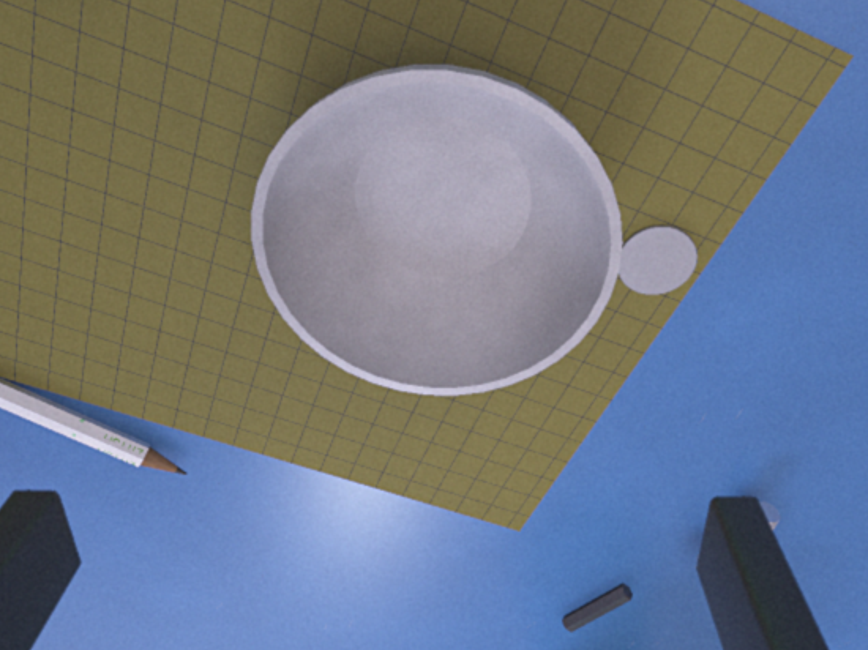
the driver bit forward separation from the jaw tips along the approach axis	17.1cm
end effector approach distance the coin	14.7cm
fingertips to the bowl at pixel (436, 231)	14.6cm
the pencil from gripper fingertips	23.3cm
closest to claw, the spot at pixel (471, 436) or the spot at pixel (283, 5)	the spot at pixel (283, 5)
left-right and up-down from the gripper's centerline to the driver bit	right 7.4cm, then down 20.1cm
